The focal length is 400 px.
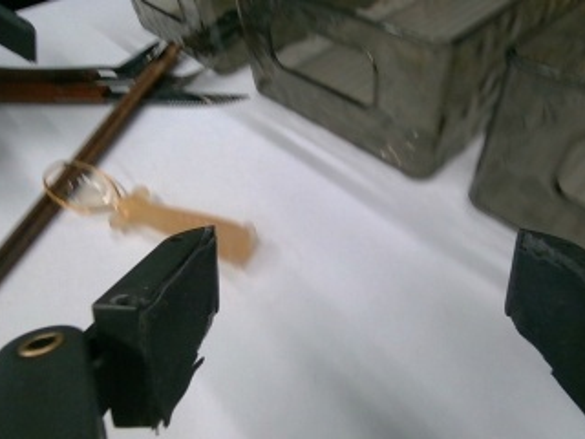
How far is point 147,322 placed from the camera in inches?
2.51

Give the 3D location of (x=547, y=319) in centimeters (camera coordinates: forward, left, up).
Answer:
(7.9, -5.3, -2.1)

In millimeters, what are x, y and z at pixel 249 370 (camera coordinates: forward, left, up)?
(157, 16, -59)

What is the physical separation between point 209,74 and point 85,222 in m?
0.151

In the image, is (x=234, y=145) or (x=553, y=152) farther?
(x=234, y=145)

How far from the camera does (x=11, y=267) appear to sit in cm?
21.2

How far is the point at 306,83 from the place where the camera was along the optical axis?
230mm

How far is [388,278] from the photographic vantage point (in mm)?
173

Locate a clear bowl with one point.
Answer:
[340, 75]

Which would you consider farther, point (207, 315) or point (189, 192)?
point (189, 192)

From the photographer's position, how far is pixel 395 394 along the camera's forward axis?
142 millimetres

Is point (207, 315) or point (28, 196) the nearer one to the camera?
point (207, 315)

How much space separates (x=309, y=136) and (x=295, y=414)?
0.159 meters

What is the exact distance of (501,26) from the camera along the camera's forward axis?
0.550 ft

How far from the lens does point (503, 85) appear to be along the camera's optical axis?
14.1 cm

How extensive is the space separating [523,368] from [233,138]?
0.199m

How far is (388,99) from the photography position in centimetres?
18.8

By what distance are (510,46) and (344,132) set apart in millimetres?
95
